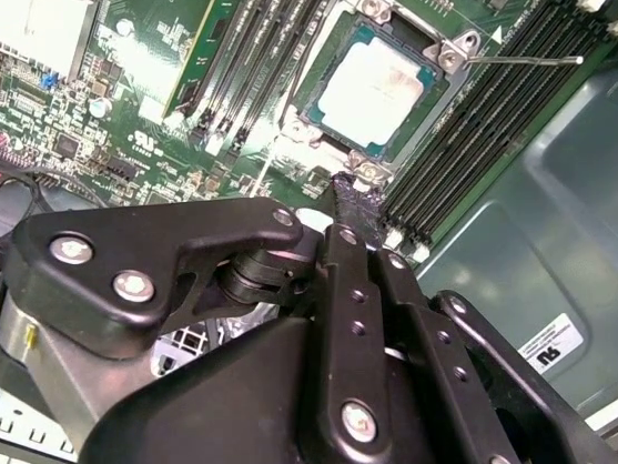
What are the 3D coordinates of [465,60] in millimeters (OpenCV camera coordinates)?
(77, -85, 218)

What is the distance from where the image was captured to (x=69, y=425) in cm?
6.7

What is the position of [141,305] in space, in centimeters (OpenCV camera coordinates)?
(-2.6, 1.1, 6.8)

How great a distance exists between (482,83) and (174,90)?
0.498ft

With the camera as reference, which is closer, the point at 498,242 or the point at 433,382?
the point at 433,382

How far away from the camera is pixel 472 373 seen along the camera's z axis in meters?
0.086

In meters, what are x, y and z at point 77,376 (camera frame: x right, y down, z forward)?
(-0.034, 0.022, 0.065)

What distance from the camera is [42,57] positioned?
0.219 m

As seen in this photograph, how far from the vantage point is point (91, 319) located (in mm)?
65

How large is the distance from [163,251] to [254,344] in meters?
0.024

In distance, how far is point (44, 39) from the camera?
0.214m

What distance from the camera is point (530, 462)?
0.089 metres

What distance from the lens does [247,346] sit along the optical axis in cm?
7.6

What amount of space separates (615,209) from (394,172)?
0.358 feet

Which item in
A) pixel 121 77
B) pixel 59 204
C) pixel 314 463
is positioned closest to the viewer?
pixel 314 463

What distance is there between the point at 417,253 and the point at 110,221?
208mm

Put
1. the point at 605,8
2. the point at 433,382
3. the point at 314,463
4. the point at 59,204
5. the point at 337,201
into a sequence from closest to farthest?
the point at 314,463 → the point at 433,382 → the point at 337,201 → the point at 605,8 → the point at 59,204

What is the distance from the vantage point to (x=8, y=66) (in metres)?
0.228

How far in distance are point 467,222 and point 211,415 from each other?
0.231 m

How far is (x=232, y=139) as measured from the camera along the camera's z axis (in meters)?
0.242

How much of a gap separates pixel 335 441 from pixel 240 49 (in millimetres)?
202

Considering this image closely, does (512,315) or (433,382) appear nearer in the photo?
(433,382)

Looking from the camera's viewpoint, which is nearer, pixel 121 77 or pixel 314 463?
pixel 314 463
